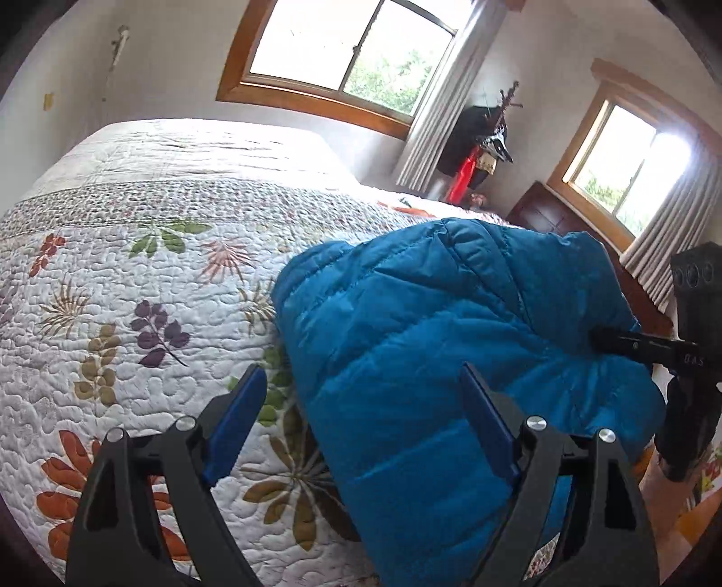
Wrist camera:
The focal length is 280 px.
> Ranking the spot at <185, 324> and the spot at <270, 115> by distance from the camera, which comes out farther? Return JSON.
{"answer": "spot at <270, 115>"}
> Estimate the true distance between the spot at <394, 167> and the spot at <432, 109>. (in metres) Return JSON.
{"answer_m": 0.60}
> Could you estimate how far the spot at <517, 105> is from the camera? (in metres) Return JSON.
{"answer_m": 1.64}
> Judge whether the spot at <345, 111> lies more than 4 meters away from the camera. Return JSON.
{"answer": false}
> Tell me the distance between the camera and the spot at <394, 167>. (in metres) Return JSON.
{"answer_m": 2.12}
